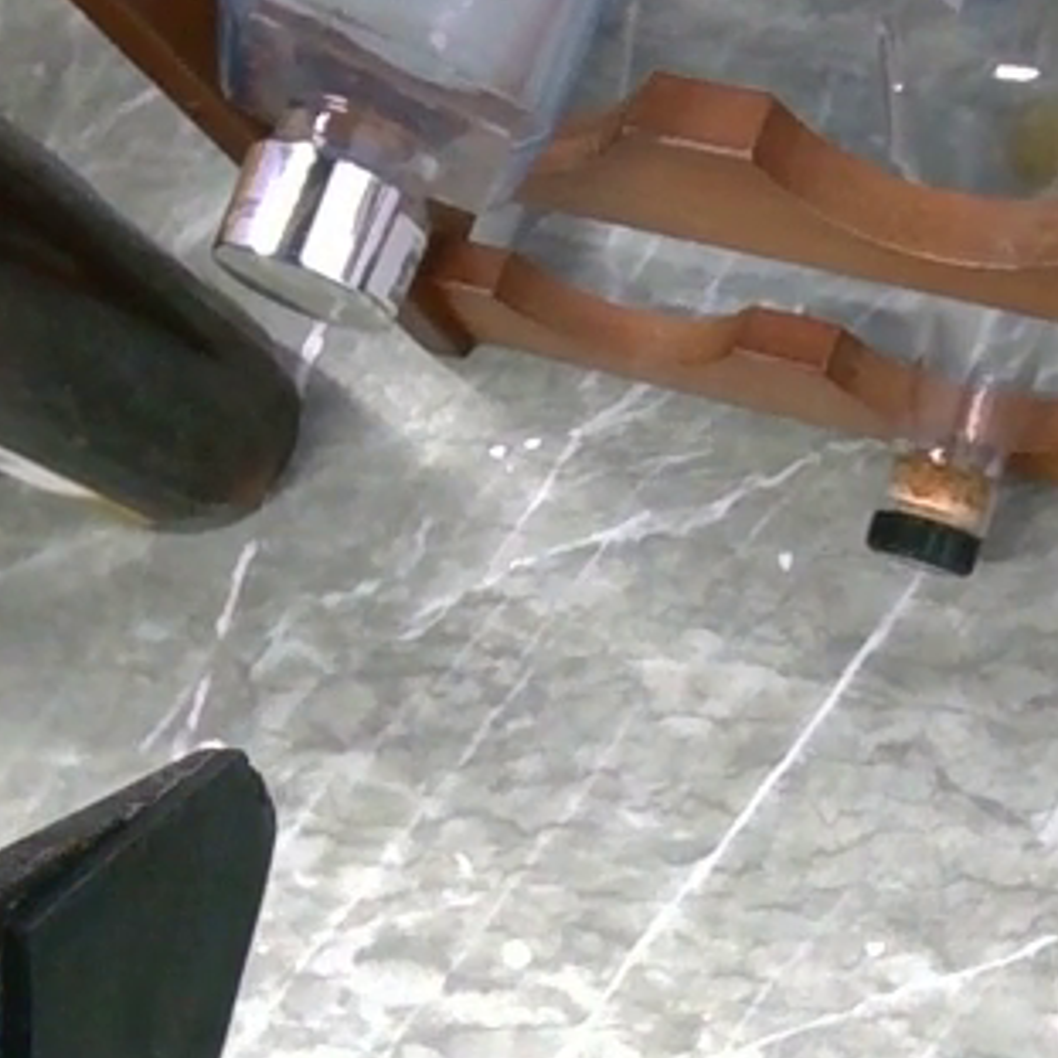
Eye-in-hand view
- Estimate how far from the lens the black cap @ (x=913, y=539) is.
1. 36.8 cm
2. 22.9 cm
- 1.
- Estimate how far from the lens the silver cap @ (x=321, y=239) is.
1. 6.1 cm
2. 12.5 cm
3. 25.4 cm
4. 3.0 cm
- 3.
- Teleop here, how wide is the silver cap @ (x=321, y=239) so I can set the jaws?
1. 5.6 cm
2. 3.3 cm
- 2.
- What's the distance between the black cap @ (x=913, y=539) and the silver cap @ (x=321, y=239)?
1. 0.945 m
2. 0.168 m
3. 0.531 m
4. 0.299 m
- 2.
